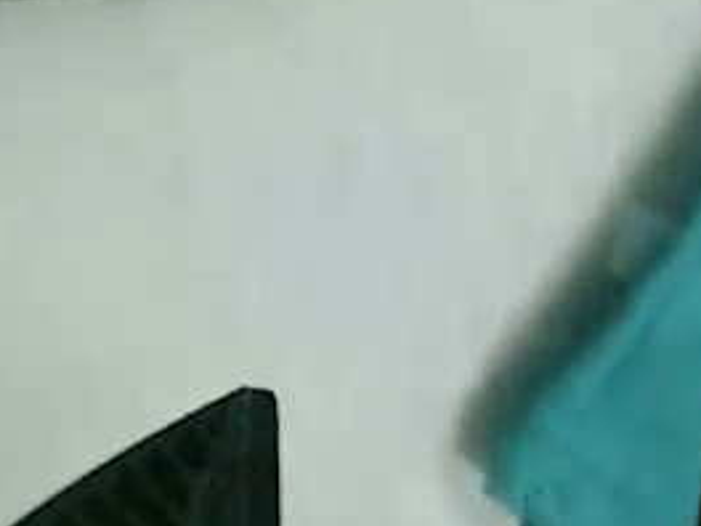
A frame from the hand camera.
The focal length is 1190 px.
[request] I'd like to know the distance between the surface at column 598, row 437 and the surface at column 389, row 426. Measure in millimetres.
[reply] 38 millimetres
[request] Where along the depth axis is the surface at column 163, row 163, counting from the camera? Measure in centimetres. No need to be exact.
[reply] 21 centimetres
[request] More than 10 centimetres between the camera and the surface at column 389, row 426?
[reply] yes
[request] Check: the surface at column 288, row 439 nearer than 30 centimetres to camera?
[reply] yes
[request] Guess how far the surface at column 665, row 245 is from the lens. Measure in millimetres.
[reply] 216 millimetres
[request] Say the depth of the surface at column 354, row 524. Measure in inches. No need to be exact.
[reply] 9 inches
